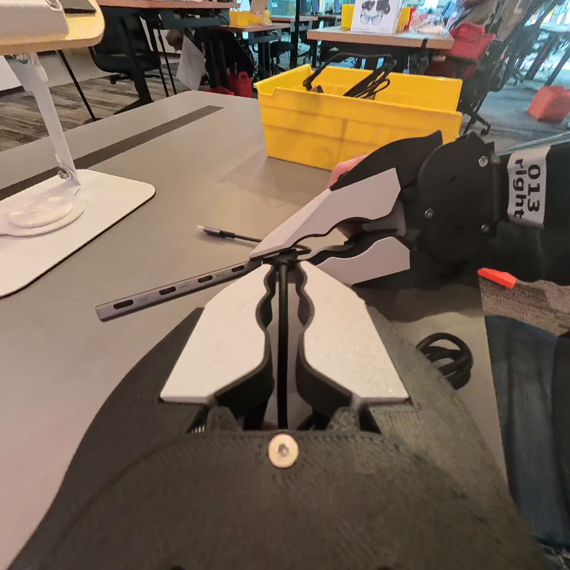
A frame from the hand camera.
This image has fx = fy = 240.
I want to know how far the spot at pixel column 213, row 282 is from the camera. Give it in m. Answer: 0.141
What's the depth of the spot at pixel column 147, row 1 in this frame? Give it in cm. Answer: 153.6
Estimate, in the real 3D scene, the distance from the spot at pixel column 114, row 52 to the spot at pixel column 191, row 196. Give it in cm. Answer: 311.3
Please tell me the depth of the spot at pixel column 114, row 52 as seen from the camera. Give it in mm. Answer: 2211
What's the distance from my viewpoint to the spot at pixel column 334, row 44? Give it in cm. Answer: 140.8
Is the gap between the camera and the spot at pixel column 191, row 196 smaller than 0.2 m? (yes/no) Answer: no
